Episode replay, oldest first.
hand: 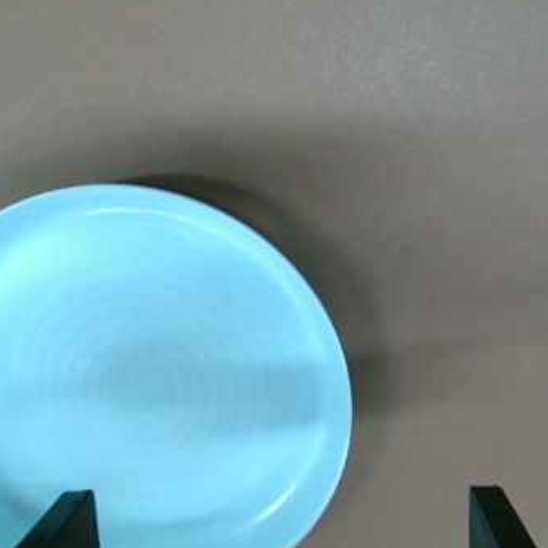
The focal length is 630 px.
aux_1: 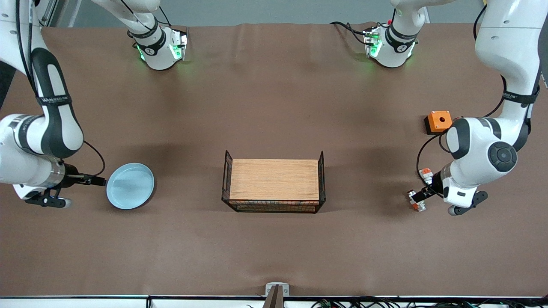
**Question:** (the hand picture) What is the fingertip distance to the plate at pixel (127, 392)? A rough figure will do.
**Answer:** Distance is 14 cm.

